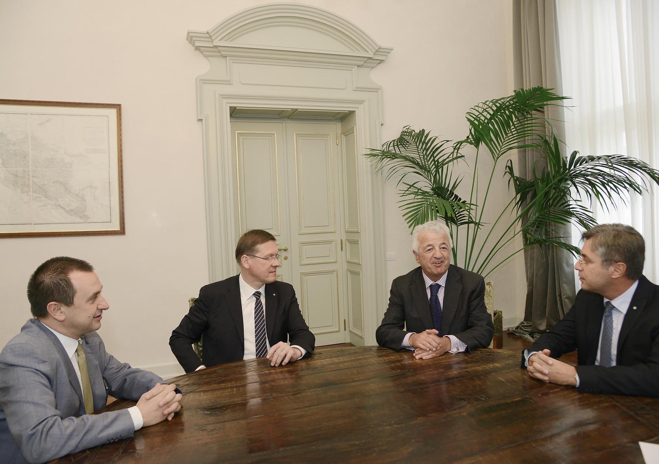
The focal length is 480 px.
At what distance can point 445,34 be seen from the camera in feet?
18.2

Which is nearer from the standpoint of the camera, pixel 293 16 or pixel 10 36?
pixel 10 36

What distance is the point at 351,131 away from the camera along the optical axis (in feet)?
17.4

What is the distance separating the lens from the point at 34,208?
4.18m

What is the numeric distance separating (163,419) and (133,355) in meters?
3.22

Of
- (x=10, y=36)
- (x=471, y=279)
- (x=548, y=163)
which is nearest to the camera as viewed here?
(x=471, y=279)

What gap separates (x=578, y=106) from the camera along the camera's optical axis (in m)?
4.98

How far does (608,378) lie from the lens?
169 centimetres

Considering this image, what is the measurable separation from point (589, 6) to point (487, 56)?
1230 millimetres

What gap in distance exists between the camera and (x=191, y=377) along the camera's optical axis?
2.07m

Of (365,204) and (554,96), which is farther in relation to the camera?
(365,204)

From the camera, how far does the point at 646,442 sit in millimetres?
1292

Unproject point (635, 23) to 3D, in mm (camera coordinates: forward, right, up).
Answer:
(4176, 2673, 1819)

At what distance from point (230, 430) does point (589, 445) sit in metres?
1.03

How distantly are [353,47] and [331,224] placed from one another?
194 cm

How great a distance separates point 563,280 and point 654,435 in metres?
4.01

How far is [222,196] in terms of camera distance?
466 cm

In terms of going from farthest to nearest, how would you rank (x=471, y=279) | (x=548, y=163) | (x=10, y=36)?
1. (x=548, y=163)
2. (x=10, y=36)
3. (x=471, y=279)

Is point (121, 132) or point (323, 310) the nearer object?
point (121, 132)

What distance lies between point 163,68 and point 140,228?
4.99 ft

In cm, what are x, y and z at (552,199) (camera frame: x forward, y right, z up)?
(448, 209, 31)

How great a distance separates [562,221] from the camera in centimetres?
425

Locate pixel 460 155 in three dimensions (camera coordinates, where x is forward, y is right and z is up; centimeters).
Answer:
(553, 151, 89)
